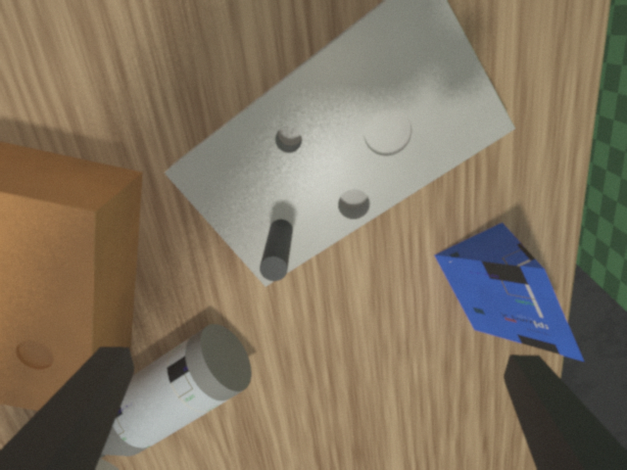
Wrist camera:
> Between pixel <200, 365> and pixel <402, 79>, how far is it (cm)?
22.6
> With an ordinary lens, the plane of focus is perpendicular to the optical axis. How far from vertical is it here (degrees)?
65
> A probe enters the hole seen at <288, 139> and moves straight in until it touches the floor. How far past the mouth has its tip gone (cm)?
1.8
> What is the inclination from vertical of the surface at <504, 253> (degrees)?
0
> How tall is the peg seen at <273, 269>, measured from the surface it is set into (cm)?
5.2
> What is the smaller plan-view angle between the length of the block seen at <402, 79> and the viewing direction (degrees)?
52
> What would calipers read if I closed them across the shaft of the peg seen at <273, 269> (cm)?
1.5
